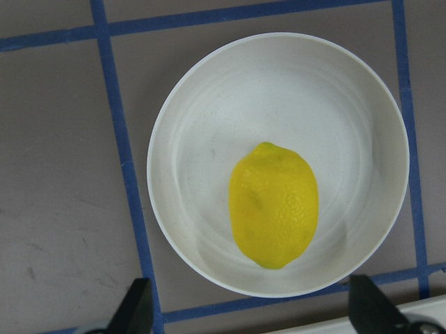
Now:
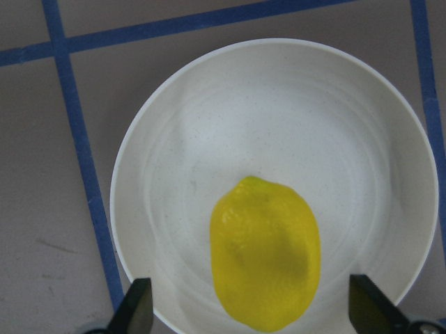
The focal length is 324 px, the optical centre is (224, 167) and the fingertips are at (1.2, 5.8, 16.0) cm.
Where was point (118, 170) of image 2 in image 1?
[155, 136]
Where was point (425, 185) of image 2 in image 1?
[399, 157]
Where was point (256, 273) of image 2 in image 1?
[271, 215]
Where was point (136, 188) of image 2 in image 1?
[166, 153]
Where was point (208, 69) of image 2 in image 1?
[229, 56]
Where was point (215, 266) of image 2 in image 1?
[237, 211]
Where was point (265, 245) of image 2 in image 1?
[278, 193]
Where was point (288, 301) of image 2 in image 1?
[294, 238]
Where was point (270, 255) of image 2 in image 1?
[282, 200]
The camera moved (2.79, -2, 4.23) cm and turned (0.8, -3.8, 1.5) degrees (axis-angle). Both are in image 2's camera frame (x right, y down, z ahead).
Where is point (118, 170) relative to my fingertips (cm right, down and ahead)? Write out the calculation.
Match in image 1: (155, 136)
Lens distortion: small
Without the rotation = (155, 136) rotated by (-0.8, 3.8, -1.5) degrees = (177, 142)
Parallax in x = 177 − 118 = 59 px
Pixels from centre = 177 − 224 = -47 px
Depth = (focal length × move right − pixels from centre × move ahead) ÷ parallax = (324 × 2.79 − (-47) × 4.23) ÷ 59 = (903.96 − (-198.81)) ÷ 59 = 1102.77 ÷ 59 = 18.7 cm
Right of the camera = (x − centre x) × depth ÷ focal length = (118 − 224) × 18.7 ÷ 324 = -6.1 cm
Down from the camera = (y − centre y) × depth ÷ focal length = (170 − 167) × 18.7 ÷ 324 = 0.2 cm
Offset = (right, down, depth) − fingertips = (-6.1, 0.2, 18.7) − (1.2, 5.8, 16.0) = (-7.3, -5.6, 2.7) cm
Between the fingers? no
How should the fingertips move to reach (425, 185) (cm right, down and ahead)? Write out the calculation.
Match in image 1: (399, 157)
Lens distortion: small
Without the rotation = (399, 157) rotated by (-0.8, 3.8, -1.5) degrees = (427, 156)
Parallax in y = 156 − 185 = -29 px
Pixels from centre = 156 − 167 = -11 px
Depth = (focal length × move down − pixels from centre × move ahead) ÷ parallax = (324 × (-2) − (-11) × 4.23) ÷ (-29) = (-648 − (-46.53)) ÷ (-29) = -601.47 ÷ (-29) = 20.7 cm
Right of the camera = (x − centre x) × depth ÷ focal length = (425 − 224) × 20.7 ÷ 324 = 12.8 cm
Down from the camera = (y − centre y) × depth ÷ focal length = (185 − 167) × 20.7 ÷ 324 = 1.1 cm
Offset = (right, down, depth) − fingertips = (12.8, 1.1, 20.7) − (1.2, 5.8, 16.0) = (11.6, -4.7, 4.7) cm
Between the fingers? no
